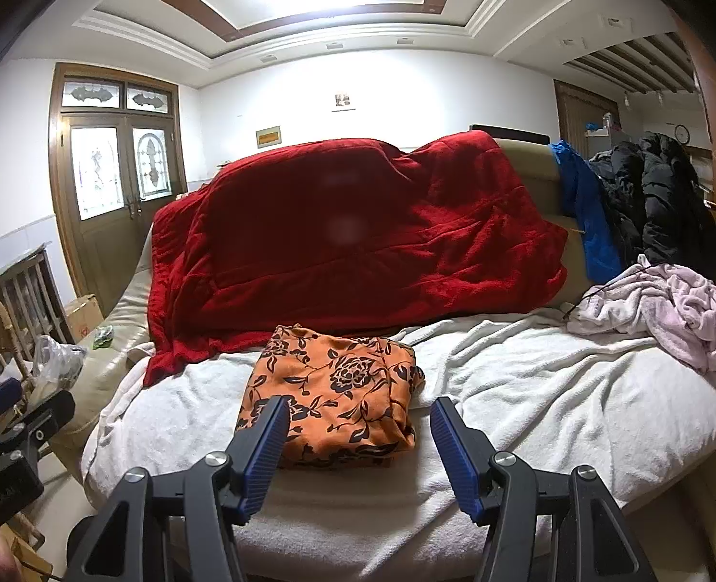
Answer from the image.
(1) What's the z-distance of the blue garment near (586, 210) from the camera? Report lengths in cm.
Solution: 68.7 cm
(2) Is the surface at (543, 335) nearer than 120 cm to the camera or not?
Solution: yes
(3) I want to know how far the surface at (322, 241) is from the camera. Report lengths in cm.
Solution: 73.6 cm
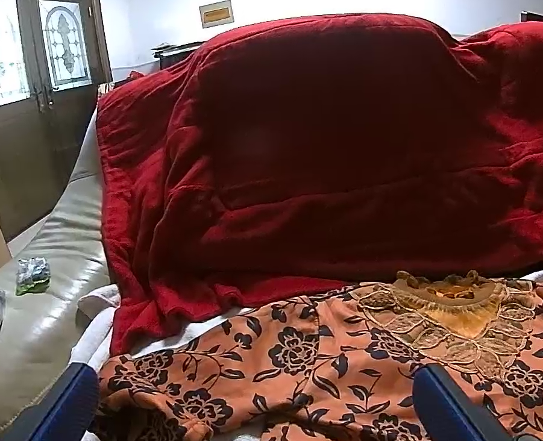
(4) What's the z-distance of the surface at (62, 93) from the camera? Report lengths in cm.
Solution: 289.1 cm
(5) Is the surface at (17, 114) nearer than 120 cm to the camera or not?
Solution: no
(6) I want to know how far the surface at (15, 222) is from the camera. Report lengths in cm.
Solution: 238.7 cm
